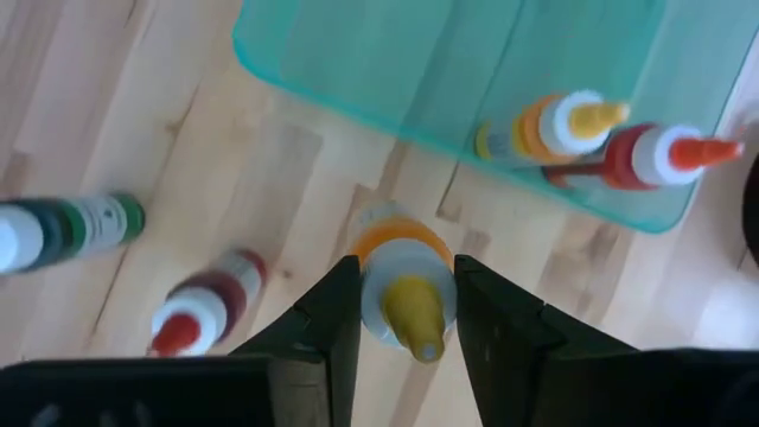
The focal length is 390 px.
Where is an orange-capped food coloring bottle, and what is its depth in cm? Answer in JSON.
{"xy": [401, 250], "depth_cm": 10.1}
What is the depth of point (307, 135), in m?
0.254
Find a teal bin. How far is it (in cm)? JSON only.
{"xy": [422, 65], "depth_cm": 25.6}
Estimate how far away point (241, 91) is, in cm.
24.8
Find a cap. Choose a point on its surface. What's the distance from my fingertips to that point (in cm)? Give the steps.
Where the fingertips would meet: at (414, 278), depth: about 10.9 cm
Cap: at (21, 236), depth: about 15.8 cm
Ahead = object depth - fingertip depth = 15.8 - 10.9 = 4.9 cm
Right of the fingertips: about -15.7 cm
Down from the fingertips: about -0.9 cm
Straight-line distance = sqrt(ahead^2 + right^2 + down^2) = sqrt(4.9^2 + (-15.7)^2 + (-0.9)^2) = 16.5 cm
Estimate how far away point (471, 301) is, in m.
0.091
